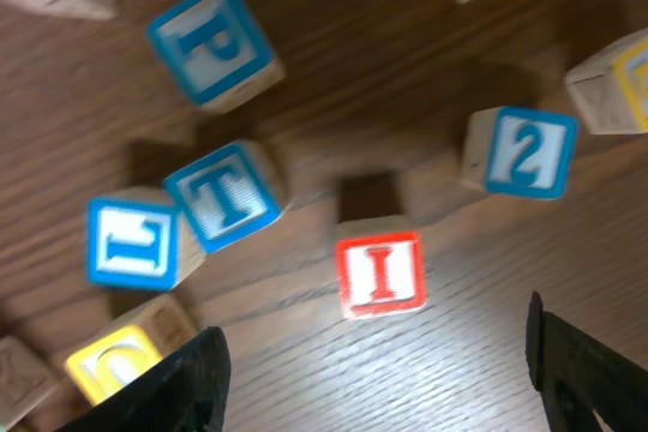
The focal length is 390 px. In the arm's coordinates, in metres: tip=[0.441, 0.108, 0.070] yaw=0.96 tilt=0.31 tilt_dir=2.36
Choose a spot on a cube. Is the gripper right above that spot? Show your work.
Cube: pixel (640, 83)
Spot straight below the gripper: (363, 294)
Gap right in the picture ≈ 0.095 m
Gap up in the picture ≈ 0.075 m
Picture right, in the arm's axes = (cos(yaw), sin(yaw)) = (cos(0.96), sin(0.96)) = (0.574, 0.819)
Picture up, in the arm's axes = (-sin(yaw), cos(yaw)) = (-0.819, 0.574)
Move = gap right · picture right + gap up · picture up = 0.095 · (0.574, 0.819) + 0.075 · (-0.819, 0.574) = (-0.007, 0.121) m
New position = tip + move = (0.441, 0.108) + (-0.007, 0.121) = (0.434, 0.229) m
Length of the move = √((-0.007)² + 0.121²) = 0.121 m
Lined up (within 0.02 m)? 0.121 ≥ 0.02, so no
